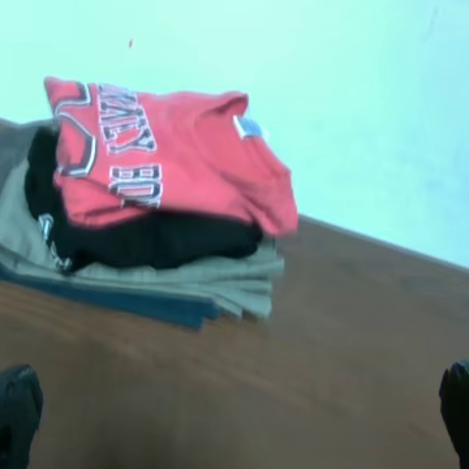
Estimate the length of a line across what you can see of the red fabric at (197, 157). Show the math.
Physical size ≈ 21.0 cm
Edges: (58, 151), (279, 162)
Size in the image = √((279 − 58)² + (162 − 151)²) = 221 px
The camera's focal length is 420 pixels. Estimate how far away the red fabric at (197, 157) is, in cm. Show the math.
Depth = focal length × physical size / size in the image = 420 × 21.0 / 221 = 39.9 cm
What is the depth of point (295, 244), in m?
0.59
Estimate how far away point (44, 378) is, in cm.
32.2
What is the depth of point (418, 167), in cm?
60.0
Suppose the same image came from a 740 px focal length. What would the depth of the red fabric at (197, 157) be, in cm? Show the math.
Depth = focal length × physical size / size in the image = 740 × 21.0 / 221 = 70.3 cm
